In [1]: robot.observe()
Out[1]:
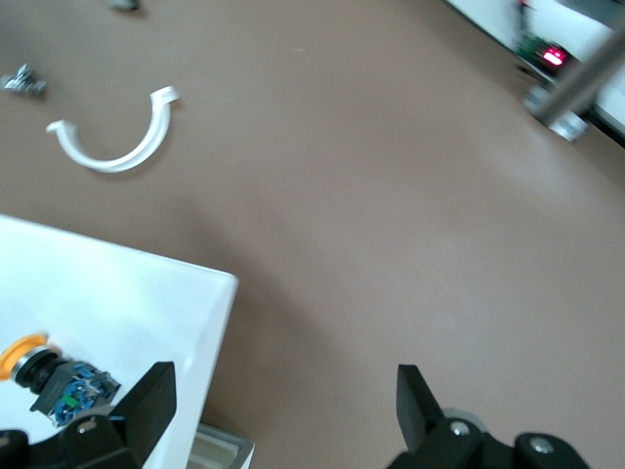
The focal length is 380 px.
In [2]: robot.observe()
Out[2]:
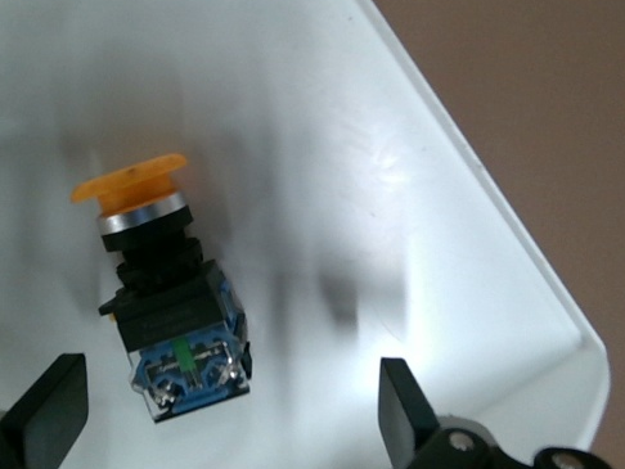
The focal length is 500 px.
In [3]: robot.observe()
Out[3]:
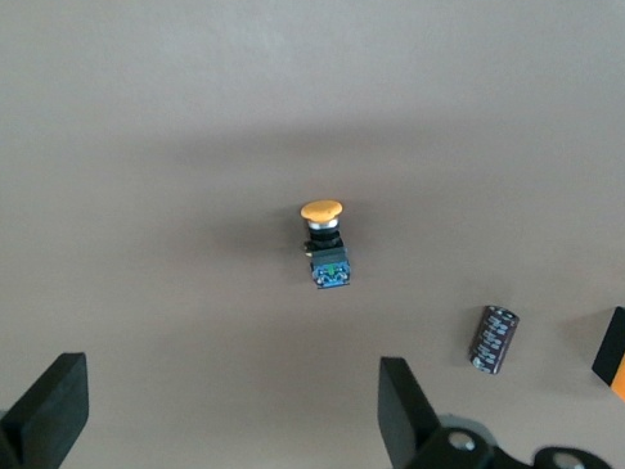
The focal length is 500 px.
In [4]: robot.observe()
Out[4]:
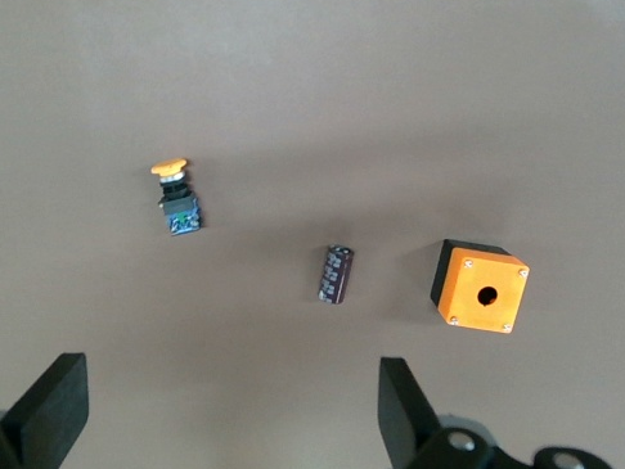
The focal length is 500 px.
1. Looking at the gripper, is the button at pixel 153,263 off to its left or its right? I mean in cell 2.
Left
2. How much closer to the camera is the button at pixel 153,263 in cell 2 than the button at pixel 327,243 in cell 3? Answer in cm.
30.9 cm
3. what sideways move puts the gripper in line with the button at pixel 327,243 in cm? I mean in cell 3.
Right by 6.7 cm
